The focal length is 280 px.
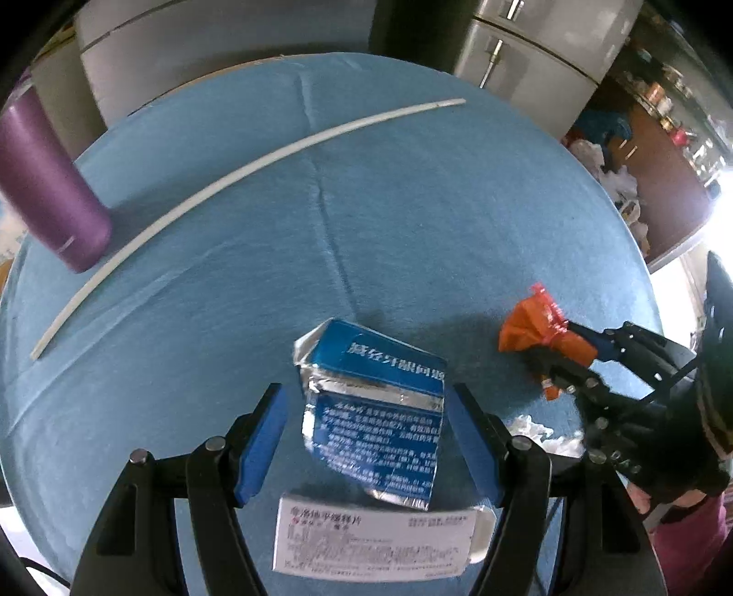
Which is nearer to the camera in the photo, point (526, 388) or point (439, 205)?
point (526, 388)

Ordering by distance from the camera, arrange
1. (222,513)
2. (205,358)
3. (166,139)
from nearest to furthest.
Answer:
(222,513) → (205,358) → (166,139)

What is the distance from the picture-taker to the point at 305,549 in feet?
0.310

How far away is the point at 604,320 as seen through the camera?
0.184m

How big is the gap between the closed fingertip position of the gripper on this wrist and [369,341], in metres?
0.022

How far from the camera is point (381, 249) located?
0.555ft

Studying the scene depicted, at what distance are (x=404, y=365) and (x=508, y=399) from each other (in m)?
0.073

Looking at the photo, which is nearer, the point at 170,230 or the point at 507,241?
the point at 170,230

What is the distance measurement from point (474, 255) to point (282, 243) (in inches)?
4.98

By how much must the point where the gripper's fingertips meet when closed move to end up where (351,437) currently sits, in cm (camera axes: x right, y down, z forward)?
(-0.6, 2.0, -1.4)

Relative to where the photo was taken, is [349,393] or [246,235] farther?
[246,235]

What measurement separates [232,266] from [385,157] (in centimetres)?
14.7

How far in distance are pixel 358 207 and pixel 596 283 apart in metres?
0.228

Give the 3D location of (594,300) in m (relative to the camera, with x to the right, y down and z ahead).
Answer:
(0.206, -0.011, 0.190)

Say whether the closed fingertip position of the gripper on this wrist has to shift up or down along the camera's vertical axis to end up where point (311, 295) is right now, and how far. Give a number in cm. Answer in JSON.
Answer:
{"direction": "up", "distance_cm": 4.4}

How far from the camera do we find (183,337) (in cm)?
13.1

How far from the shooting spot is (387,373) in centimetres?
12.7

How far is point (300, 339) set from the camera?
5.53 inches

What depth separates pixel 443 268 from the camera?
0.171m

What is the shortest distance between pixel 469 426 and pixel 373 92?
0.341 m

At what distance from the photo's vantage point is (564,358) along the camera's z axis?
128mm

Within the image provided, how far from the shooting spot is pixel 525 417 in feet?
0.462

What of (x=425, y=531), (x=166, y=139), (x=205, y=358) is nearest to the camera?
(x=425, y=531)

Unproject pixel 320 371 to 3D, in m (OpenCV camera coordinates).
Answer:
(-0.020, 0.027, 0.125)

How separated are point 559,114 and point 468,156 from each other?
0.849 meters

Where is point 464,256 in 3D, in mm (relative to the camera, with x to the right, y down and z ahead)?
(67, -37, 178)

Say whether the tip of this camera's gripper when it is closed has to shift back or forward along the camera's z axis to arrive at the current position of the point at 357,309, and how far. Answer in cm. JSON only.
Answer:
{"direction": "forward", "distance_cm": 2.2}
